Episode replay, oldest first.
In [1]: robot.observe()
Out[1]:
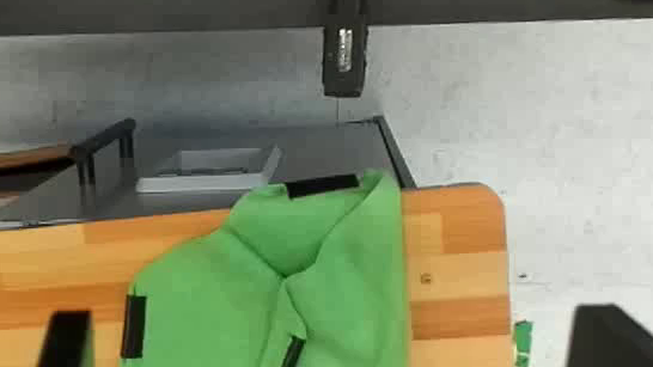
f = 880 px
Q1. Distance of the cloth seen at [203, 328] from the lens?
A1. 61.6 centimeters.

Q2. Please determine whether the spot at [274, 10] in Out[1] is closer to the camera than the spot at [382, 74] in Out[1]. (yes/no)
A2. Yes.

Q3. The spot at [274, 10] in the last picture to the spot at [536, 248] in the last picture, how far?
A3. 87.1 centimeters.

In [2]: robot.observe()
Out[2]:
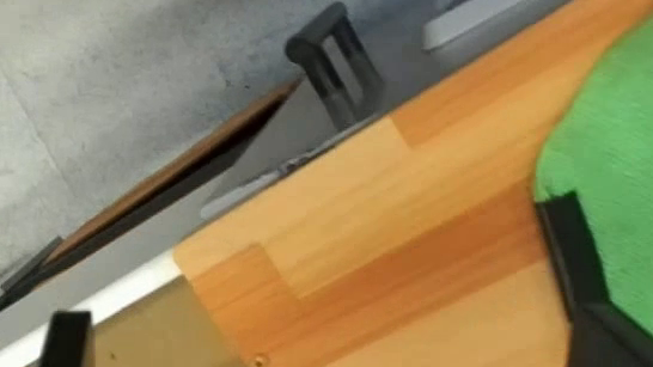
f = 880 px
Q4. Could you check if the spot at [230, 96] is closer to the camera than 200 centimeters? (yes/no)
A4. Yes.

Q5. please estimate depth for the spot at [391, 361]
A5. 37.2 centimeters.

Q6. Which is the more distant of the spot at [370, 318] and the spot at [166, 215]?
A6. The spot at [166, 215].

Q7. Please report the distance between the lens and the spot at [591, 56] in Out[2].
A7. 32.6 centimeters.

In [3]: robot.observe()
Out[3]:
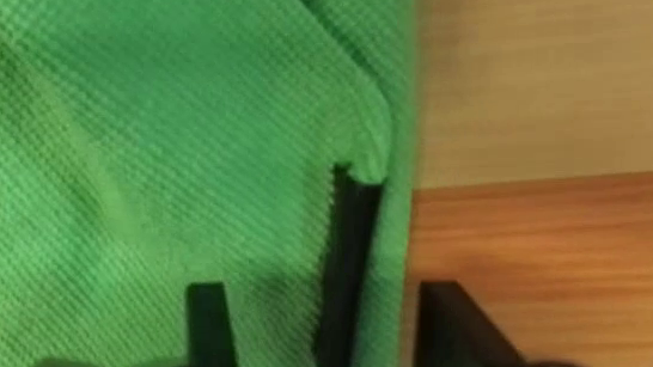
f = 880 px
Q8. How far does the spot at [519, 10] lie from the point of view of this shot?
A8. 19.0 centimeters.

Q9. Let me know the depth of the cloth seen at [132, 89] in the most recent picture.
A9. 18.0 centimeters.

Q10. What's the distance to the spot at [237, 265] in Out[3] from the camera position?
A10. 19.2 centimeters.

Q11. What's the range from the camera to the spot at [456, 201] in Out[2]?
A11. 34.9 centimeters.

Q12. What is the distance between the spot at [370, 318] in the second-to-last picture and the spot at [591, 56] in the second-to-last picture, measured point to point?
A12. 13.0 centimeters.

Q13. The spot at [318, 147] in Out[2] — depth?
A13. 36.8 centimeters.

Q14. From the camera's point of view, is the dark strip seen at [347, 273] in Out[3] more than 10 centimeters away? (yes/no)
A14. Yes.

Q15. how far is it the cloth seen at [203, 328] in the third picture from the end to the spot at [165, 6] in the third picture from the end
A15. 25.9 centimeters.

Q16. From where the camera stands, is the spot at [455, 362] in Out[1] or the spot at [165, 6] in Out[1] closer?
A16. The spot at [165, 6] in Out[1].

